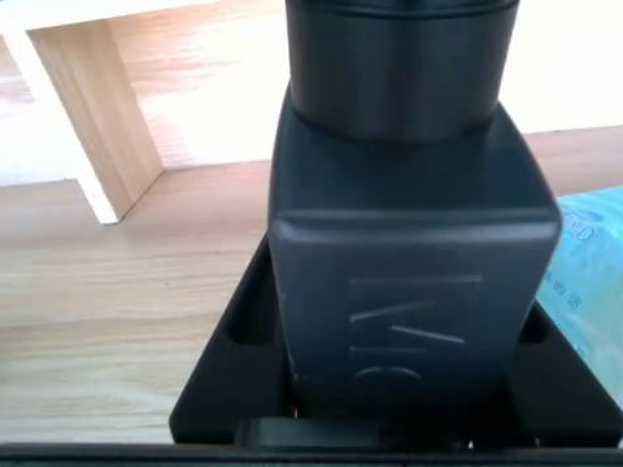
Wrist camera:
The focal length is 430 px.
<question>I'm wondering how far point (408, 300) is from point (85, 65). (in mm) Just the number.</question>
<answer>376</answer>
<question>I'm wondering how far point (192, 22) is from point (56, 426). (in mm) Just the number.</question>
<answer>314</answer>
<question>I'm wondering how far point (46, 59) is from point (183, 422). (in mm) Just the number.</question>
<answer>335</answer>
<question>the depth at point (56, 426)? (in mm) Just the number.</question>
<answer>217</answer>
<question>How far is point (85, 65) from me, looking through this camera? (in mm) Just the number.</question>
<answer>349</answer>
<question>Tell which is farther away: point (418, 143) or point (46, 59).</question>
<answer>point (46, 59)</answer>
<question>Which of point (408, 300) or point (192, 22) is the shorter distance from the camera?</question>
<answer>point (408, 300)</answer>
